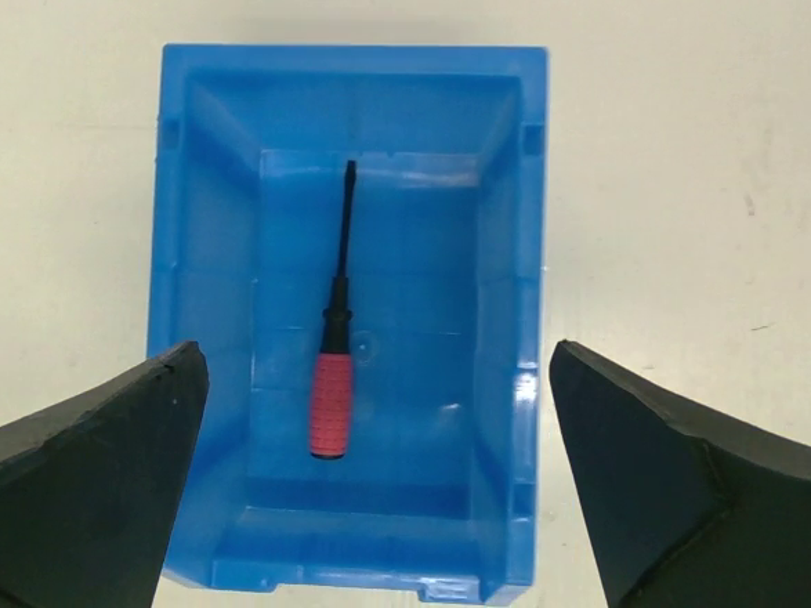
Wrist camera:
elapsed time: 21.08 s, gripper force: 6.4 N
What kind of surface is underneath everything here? It is a plain, pale, off-white surface with a few small marks.
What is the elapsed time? 21.08 s
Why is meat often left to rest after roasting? Resting lets the juices settle back through the meat so that it stays moist when cut.
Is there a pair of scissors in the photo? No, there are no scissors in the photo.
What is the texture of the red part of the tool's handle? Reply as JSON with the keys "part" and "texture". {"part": "red handle grip", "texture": "bumpy"}
Quick sanity check: is the screwdriver @ (333, 359) closer than 0.4 m to the end effector tips? Yes.
What's the camera's distance to the blue bin @ (178, 221)? Answer in a sentence. The depth is 0.231 m.
gripper to the blue bin @ (178, 221): go left or go right? Tell me briefly. Left, I think.
